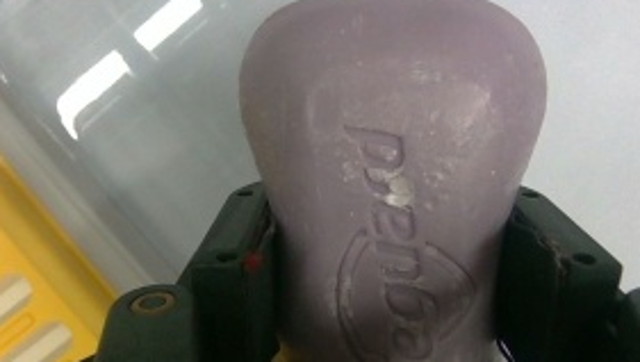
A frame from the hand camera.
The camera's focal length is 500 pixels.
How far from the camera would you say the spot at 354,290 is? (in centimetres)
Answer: 6.9
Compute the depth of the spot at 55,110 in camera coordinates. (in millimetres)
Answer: 148
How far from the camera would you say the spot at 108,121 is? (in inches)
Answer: 5.9
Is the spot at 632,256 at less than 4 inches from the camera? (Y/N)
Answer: N
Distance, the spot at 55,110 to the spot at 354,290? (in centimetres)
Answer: 11.9
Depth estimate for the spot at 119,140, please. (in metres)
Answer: 0.149
